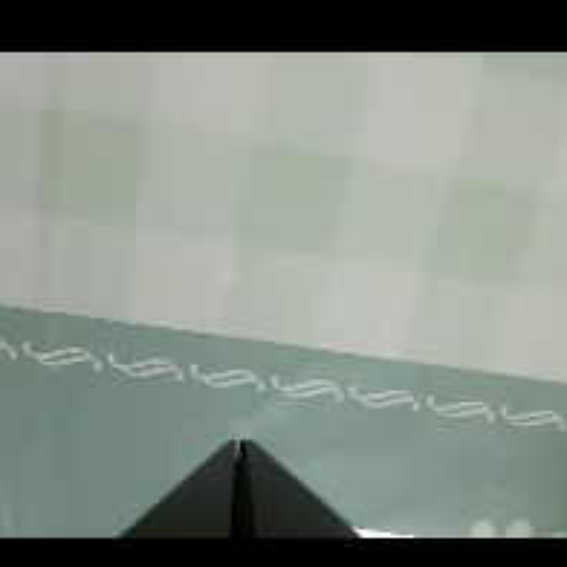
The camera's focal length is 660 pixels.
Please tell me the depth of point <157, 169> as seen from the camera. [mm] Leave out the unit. 270
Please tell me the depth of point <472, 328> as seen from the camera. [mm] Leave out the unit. 311
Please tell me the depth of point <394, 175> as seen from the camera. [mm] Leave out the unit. 285
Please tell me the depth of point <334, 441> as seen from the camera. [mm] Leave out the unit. 317
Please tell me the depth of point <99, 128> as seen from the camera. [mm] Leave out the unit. 262
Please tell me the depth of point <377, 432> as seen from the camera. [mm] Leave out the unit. 319
